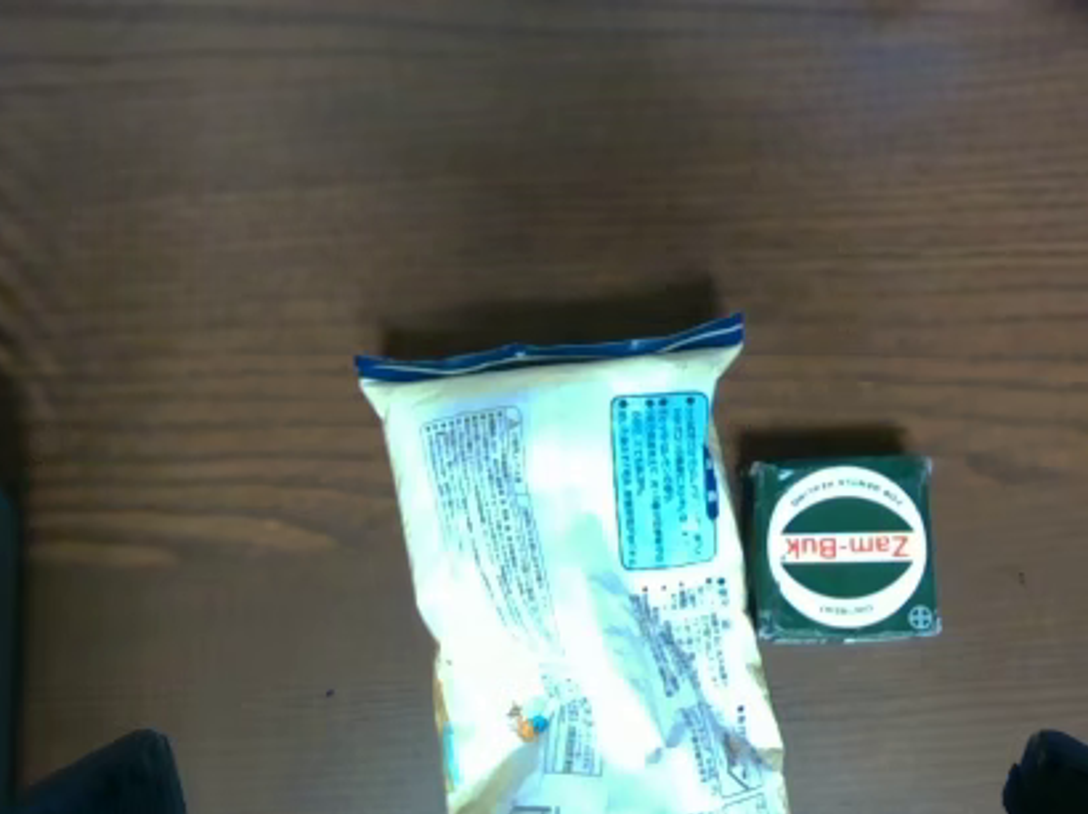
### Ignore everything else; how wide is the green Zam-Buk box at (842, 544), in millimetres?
62 millimetres

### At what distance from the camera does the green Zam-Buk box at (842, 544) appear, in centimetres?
30 centimetres

